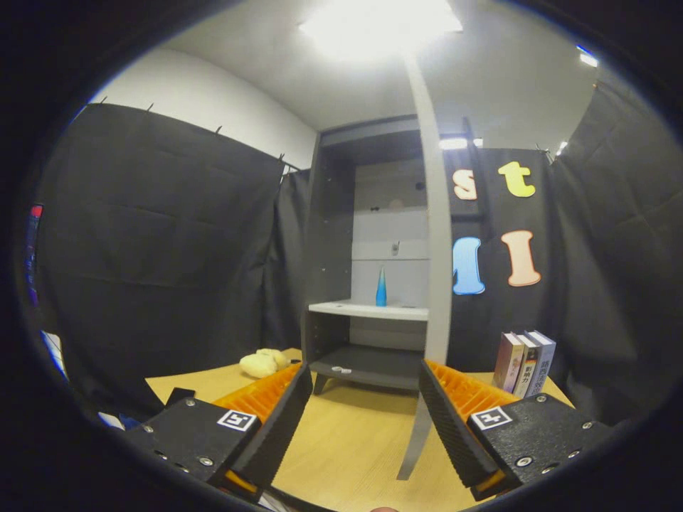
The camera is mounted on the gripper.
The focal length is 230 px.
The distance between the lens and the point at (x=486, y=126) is 198.2 cm.
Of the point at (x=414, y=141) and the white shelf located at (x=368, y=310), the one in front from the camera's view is the white shelf located at (x=368, y=310).
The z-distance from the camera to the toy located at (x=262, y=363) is 67.5 cm.
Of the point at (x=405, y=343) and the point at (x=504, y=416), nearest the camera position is the point at (x=504, y=416).
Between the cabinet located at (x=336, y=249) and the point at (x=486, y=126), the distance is 276.0 cm.
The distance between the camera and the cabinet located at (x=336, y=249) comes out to 79.1 cm.
